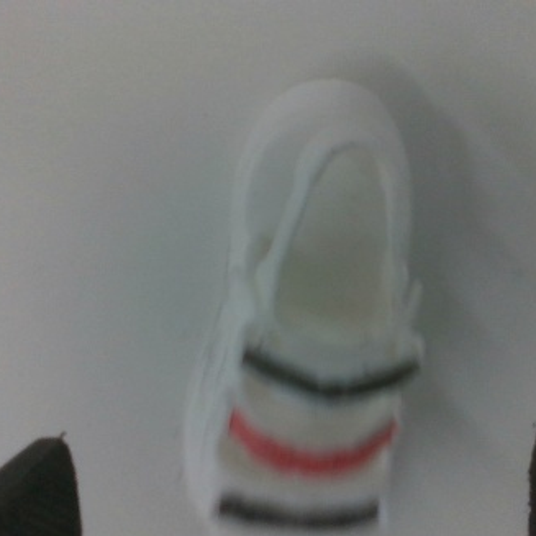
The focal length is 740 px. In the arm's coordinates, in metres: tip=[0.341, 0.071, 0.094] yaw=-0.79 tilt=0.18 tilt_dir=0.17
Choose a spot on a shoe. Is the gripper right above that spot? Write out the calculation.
Shoe: pixel (305, 369)
Where the gripper would land: (280, 379)
Gap right in the image ≈ 0.005 m
Gap up in the image ≈ 0.002 m
Image right, in the arm's axes = (cos(yaw), sin(yaw)) = (cos(-0.79), sin(-0.79)) = (0.704, -0.710)
Image up, in the arm's axes = (-sin(yaw), cos(yaw)) = (0.710, 0.704)
Move = gap right × image right + gap up × image up = 0.005 × (0.704, -0.710) + 0.002 × (0.710, 0.704) = (0.005, -0.002) m
Target = tip + move = (0.341, 0.071) + (0.005, -0.002) = (0.346, 0.069) m
Distance to move = √(0.005² + (-0.002)²) = 0.005 m
Lined up (within 0.02 m)? 0.005 < 0.02, so yes
